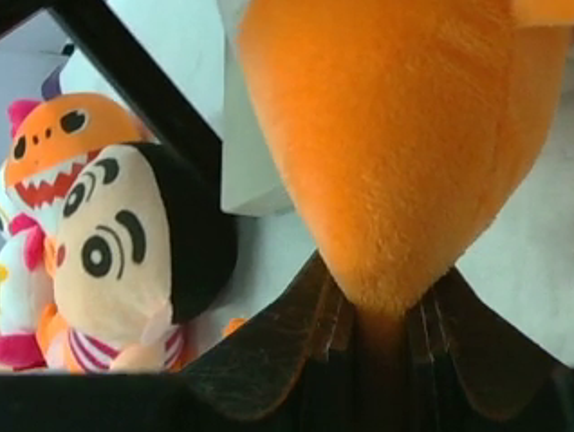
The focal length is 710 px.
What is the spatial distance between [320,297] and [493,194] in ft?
0.109

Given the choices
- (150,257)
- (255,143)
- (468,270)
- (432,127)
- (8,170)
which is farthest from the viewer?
(8,170)

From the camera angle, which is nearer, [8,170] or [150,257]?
[150,257]

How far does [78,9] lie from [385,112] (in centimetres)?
30.5

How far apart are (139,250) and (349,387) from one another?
0.296 metres

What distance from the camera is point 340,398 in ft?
0.276

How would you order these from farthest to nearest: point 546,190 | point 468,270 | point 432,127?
point 468,270
point 546,190
point 432,127

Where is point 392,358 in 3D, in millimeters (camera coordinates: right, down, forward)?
(17, 22, 111)

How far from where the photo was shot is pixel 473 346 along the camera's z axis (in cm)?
8.6

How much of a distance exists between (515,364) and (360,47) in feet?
0.180

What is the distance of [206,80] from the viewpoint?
1.621 feet

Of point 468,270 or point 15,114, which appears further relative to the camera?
point 15,114

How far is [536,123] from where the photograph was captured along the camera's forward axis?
0.115 metres

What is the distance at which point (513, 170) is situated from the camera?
0.379 feet

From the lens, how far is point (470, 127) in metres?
0.109

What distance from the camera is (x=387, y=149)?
0.356 ft

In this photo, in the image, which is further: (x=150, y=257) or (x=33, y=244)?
(x=33, y=244)

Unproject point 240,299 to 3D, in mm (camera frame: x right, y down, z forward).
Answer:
(-25, 47, 422)

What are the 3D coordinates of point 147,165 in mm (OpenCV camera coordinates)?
(-77, -29, 413)

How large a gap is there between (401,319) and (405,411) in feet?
0.045

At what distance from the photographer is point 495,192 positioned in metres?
0.114

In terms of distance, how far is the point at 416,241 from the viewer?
0.358ft
